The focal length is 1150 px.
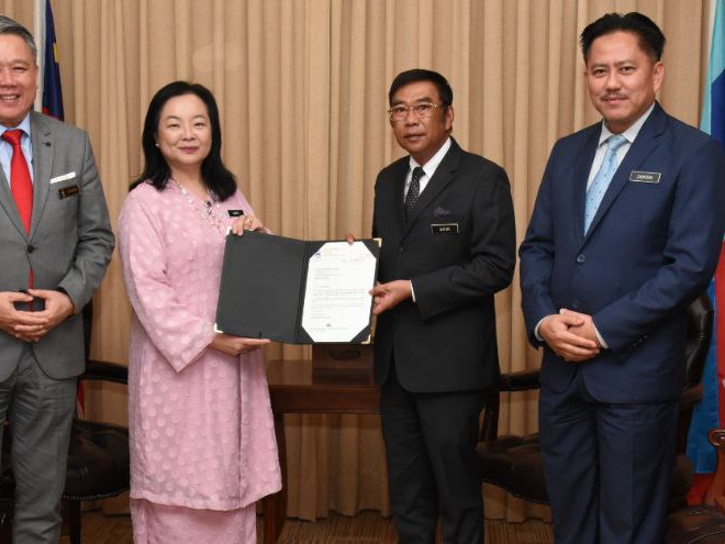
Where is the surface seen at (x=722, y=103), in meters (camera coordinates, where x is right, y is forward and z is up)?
(1.41, 4.54, 0.66)

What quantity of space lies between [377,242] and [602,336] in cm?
89

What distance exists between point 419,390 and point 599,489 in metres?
0.63

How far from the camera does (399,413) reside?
145 inches

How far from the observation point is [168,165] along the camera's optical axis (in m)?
3.67

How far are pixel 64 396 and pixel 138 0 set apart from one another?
220 centimetres

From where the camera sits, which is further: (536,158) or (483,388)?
(536,158)

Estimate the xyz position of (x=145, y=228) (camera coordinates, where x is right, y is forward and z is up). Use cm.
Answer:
(-67, 357, 13)

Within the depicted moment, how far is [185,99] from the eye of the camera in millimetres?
3573

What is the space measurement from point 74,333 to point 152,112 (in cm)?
73

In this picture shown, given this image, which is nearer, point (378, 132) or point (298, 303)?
point (298, 303)

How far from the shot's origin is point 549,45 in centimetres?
490

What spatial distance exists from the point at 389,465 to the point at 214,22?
2267 millimetres

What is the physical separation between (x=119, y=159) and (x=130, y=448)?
5.29ft

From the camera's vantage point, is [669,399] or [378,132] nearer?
[669,399]

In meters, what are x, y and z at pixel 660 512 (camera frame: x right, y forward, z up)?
(0.83, 3.14, -0.67)

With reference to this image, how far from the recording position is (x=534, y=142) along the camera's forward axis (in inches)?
196

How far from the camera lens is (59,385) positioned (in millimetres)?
3489

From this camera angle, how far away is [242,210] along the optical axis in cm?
376

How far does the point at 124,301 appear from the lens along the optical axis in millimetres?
5091

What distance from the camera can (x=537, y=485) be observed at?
374 centimetres
